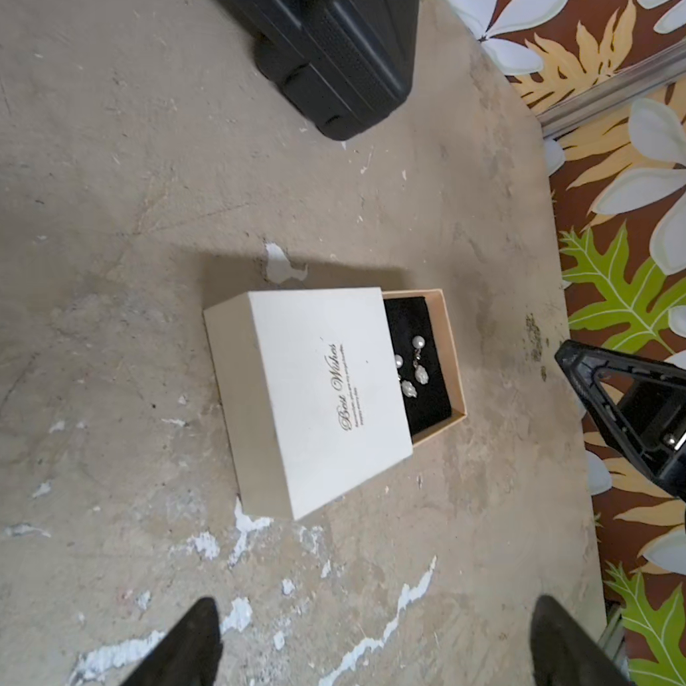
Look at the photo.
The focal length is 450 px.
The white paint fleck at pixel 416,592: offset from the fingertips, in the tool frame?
Right by 22 millimeters / down by 171 millimeters / forward by 142 millimeters
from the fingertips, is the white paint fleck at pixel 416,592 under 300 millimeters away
Yes
